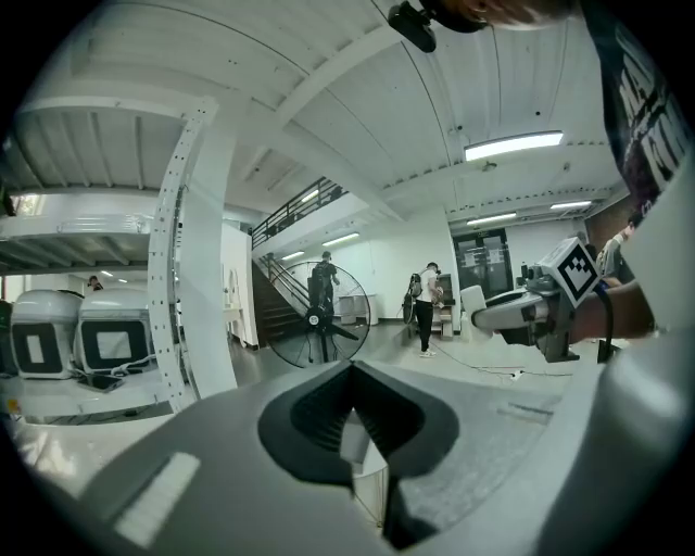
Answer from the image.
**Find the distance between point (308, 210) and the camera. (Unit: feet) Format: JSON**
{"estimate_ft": 13.9}

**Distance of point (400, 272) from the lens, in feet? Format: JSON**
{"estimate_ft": 12.1}

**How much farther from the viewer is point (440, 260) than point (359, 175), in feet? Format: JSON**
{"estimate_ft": 3.8}

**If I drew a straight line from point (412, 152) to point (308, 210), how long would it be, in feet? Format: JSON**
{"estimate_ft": 10.4}

